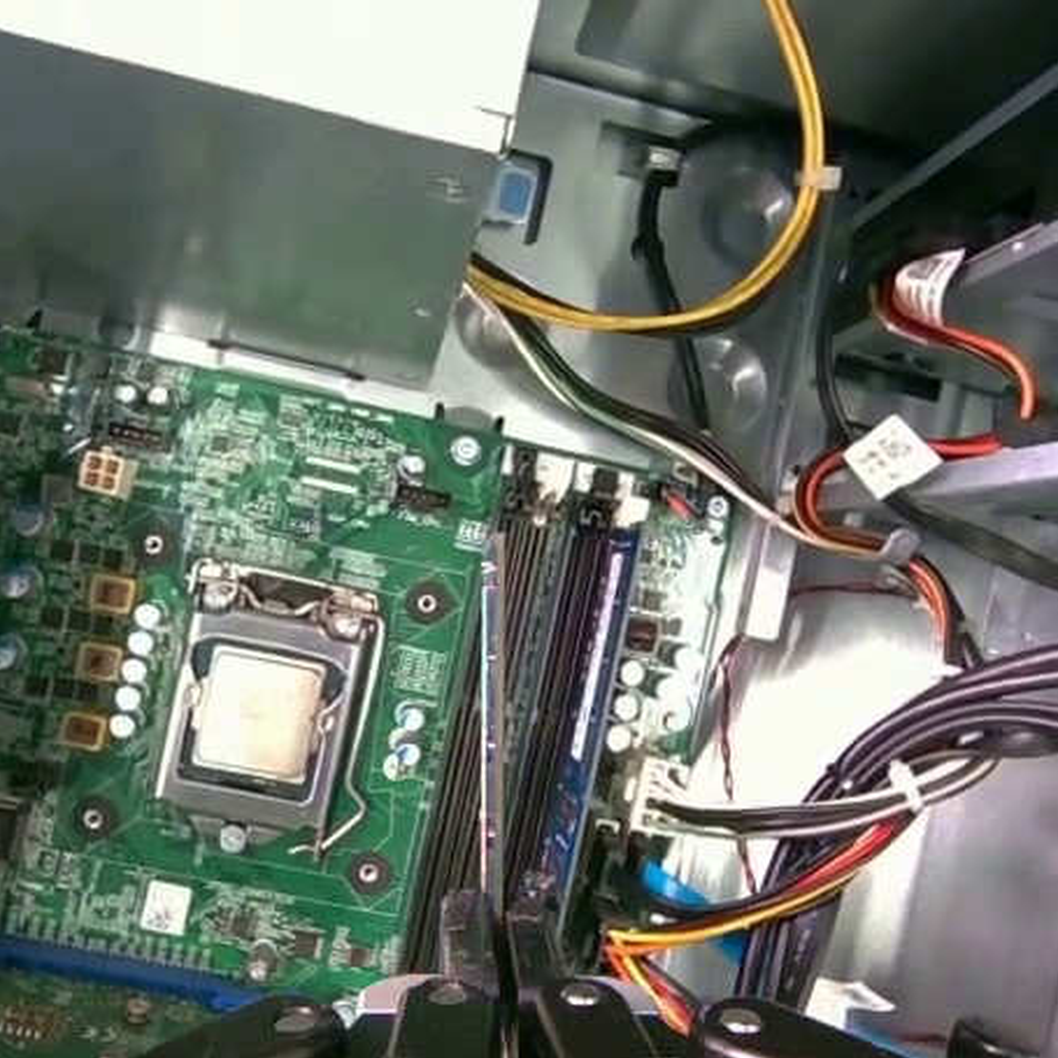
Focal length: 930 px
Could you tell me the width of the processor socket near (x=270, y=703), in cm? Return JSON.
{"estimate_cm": 4.9}
